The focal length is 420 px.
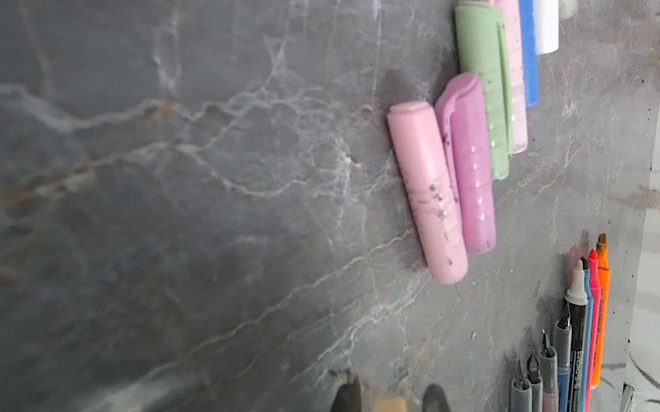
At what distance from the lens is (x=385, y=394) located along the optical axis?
0.089 m

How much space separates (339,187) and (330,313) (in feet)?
0.096

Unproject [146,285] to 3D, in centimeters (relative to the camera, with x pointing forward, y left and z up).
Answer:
(7.4, 2.9, -1.2)

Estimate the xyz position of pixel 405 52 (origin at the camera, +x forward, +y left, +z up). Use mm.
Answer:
(111, -21, 40)

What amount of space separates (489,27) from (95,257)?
114mm

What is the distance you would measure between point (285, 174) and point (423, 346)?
85 millimetres

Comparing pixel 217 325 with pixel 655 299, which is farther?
pixel 655 299

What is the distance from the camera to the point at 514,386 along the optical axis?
0.212m

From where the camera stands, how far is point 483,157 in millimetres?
130

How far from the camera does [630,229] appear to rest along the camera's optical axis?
46.2 cm

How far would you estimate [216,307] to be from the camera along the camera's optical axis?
0.276 feet

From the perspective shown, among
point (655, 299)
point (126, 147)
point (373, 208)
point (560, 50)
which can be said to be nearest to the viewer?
point (126, 147)

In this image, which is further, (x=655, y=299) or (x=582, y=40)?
(x=655, y=299)

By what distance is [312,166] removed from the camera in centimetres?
9.4

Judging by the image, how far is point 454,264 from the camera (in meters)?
0.127

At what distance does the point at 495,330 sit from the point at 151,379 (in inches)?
6.13

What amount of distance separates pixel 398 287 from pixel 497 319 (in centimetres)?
8.7

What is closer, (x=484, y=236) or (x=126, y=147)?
(x=126, y=147)

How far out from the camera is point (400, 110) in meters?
0.103

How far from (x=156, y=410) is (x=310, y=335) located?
0.035 metres

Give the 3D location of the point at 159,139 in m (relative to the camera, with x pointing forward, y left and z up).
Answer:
(0.071, 0.026, 0.010)

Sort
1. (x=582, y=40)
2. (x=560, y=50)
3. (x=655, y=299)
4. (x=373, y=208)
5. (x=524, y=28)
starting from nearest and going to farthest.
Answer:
(x=373, y=208) < (x=524, y=28) < (x=560, y=50) < (x=582, y=40) < (x=655, y=299)

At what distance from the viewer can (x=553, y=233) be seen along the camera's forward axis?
0.237 metres
